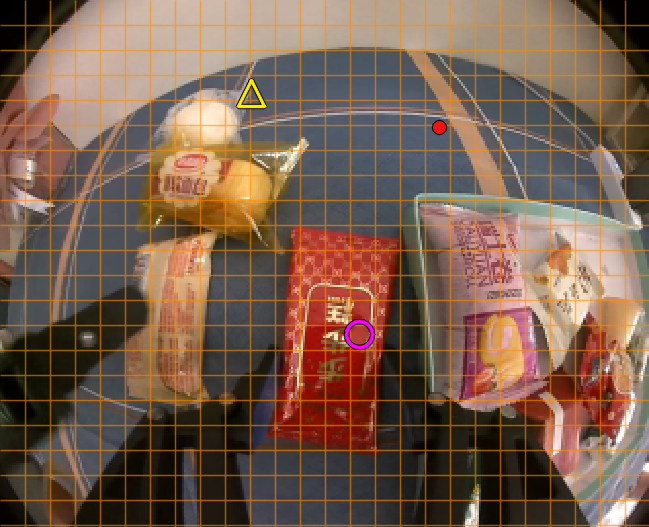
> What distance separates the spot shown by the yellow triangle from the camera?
6 inches
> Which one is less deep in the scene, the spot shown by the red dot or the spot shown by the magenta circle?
the spot shown by the magenta circle
